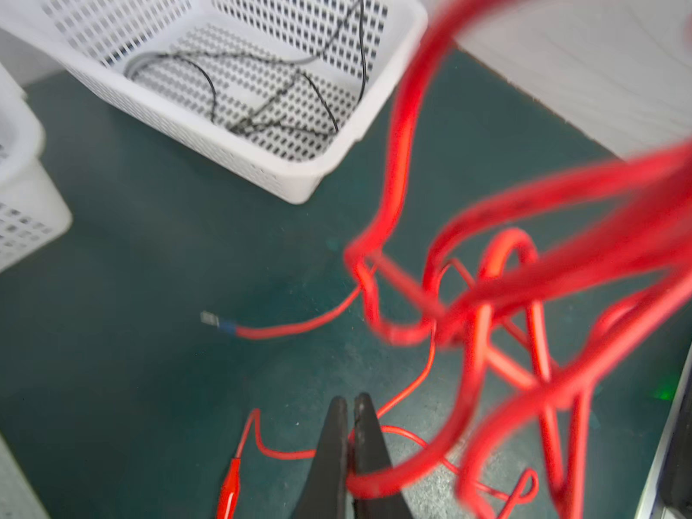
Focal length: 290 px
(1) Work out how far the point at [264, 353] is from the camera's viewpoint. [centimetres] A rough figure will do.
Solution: About 26 centimetres from the camera.
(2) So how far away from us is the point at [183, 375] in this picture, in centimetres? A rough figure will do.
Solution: The depth is 24 centimetres.
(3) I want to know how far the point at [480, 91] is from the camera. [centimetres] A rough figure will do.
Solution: 42 centimetres from the camera.
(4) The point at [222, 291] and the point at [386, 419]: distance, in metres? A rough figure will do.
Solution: Estimated: 0.18 metres.
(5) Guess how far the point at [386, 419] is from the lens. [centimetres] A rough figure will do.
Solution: Estimated at 25 centimetres.
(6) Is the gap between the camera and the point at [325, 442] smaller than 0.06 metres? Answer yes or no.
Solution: no
